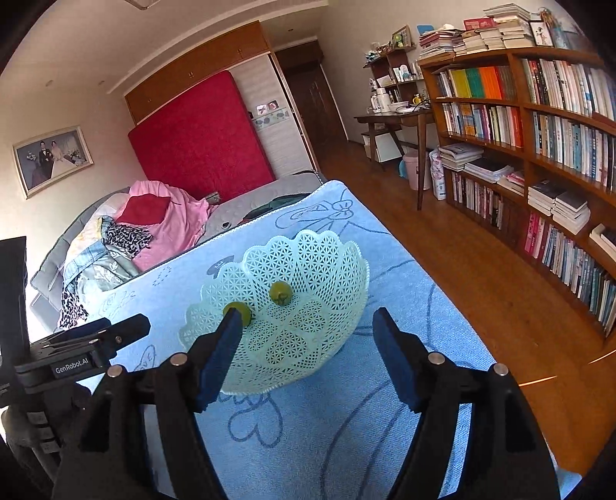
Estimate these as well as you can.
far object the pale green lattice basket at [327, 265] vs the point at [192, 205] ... The point at [192, 205].
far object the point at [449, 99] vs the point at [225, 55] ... The point at [225, 55].
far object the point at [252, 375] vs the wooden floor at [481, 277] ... The wooden floor at [481, 277].
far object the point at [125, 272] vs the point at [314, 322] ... The point at [125, 272].
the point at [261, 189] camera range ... 221.1 centimeters.
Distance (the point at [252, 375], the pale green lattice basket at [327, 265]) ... 15.1 centimeters.
